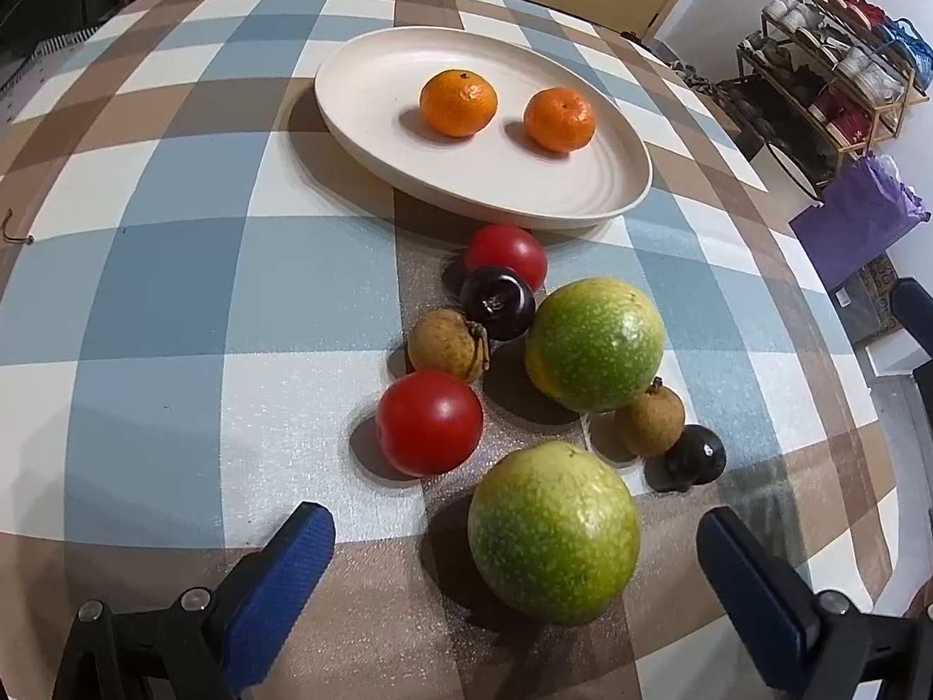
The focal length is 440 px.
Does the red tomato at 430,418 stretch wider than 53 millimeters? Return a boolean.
False

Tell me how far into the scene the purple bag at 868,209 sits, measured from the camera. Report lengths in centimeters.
Looks like 104.4 centimeters.

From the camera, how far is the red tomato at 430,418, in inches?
The camera is 5.3 inches from the red tomato at 430,418.

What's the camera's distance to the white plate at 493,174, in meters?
That's 0.240 meters.

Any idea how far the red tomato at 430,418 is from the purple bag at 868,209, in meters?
Roughly 1.646 meters in a straight line.

